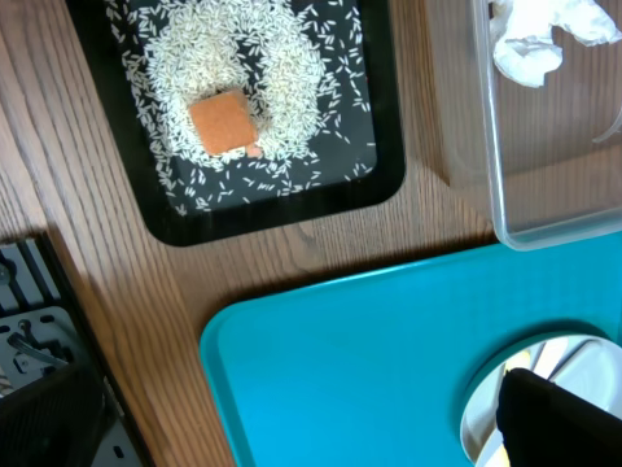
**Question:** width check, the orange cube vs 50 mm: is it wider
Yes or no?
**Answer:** No

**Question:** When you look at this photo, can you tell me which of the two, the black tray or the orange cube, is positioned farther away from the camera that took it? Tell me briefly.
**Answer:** The black tray, I'd say.

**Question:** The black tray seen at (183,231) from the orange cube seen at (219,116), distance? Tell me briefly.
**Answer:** approx 95 mm

